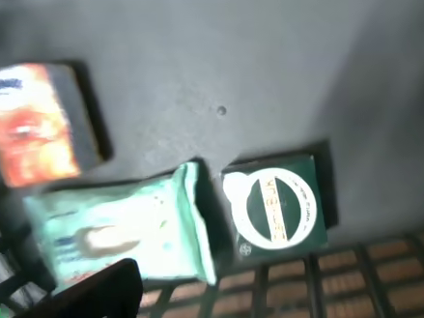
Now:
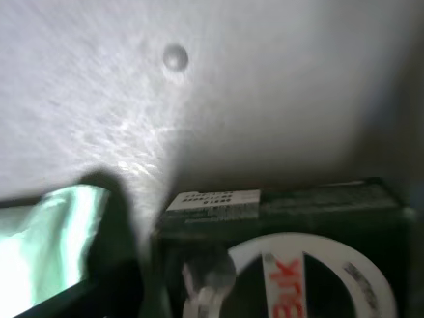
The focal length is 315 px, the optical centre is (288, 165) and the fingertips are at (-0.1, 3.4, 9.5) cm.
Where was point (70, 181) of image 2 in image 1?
[185, 162]
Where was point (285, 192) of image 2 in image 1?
[267, 157]
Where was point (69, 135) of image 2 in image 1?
[182, 146]
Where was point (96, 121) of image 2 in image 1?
[192, 139]
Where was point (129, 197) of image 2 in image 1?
[206, 169]
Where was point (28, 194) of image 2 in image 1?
[167, 171]
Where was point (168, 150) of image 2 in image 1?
[220, 148]
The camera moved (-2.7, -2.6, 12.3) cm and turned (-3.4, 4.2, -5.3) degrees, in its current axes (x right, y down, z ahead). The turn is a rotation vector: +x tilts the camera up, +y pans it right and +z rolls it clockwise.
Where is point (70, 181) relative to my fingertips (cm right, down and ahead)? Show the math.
In image 1: (185, 162)
Lens distortion: small
Without the rotation = (185, 162) rotated by (3.4, -4.2, 5.3) degrees = (160, 132)
Disparity in x = 160 - 70 = 90 px
Pixels from centre = 160 - 288 = -128 px
Depth = (focal length * move right - pixels from centre * move ahead) / disparity = (315 * (-2.7) - (-128) * 12.3) / 90 = (-850.5 - (-1574.4)) / 90 = 723.9 / 90 = 8.0 cm
Right of the camera = (x - centre x) * depth / focal length = (70 - 288) * 8.0 / 315 = -5.5 cm
Down from the camera = (y - centre y) * depth / focal length = (181 - 165) * 8.0 / 315 = 0.4 cm
Offset = (right, down, depth) - fingertips = (-5.5, 0.4, 8.0) - (-0.1, 3.4, 9.5) = (-5.4, -3.0, -1.5) cm
Between the fingers? no
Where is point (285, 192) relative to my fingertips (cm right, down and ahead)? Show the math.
In image 1: (267, 157)
Lens distortion: small
Without the rotation = (267, 157) rotated by (3.4, -4.2, 5.3) degrees = (245, 135)
Disparity in y = 135 - 192 = -57 px
Pixels from centre = 135 - 165 = -30 px
Depth = (focal length * move down - pixels from centre * move ahead) / disparity = (315 * (-2.6) - (-30) * 12.3) / (-57) = (-819 - (-369)) / (-57) = -450 / (-57) = 7.9 cm
Right of the camera = (x - centre x) * depth / focal length = (285 - 288) * 7.9 / 315 = -0.1 cm
Down from the camera = (y - centre y) * depth / focal length = (192 - 165) * 7.9 / 315 = 0.7 cm
Offset = (right, down, depth) - fingertips = (-0.1, 0.7, 7.9) - (-0.1, 3.4, 9.5) = (0.0, -2.7, -1.6) cm
Between the fingers? no
